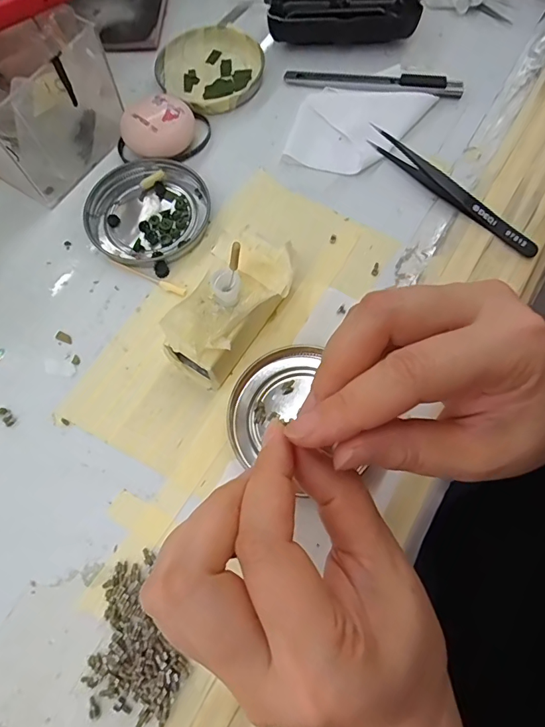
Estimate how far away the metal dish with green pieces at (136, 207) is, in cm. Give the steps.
Opposite edges: (82, 213), (210, 213)
Physical size across the line of sight ≈ 8.3 cm
Size in the image = 210 - 82 = 128 px
Focal length ≈ 440 px
Distance from the camera = focal length * physical size / size in the image = 440 * 8.3 / 128 = 28.5 cm
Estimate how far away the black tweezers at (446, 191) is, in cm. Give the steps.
Opposite edges: (374, 128), (537, 251)
Physical size across the line of sight ≈ 13.0 cm
Size in the image = sqrt((537 - 374)^2 + (251 - 128)^2) = 204 px
Distance from the camera = focal length * physical size / size in the image = 440 * 13.0 / 204 = 28.0 cm
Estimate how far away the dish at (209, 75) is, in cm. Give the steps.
Opposite edges: (154, 68), (264, 68)
Physical size across the line of sight ≈ 8.2 cm
Size in the image = 264 - 154 = 110 px
Distance from the camera = focal length * physical size / size in the image = 440 * 8.2 / 110 = 32.8 cm
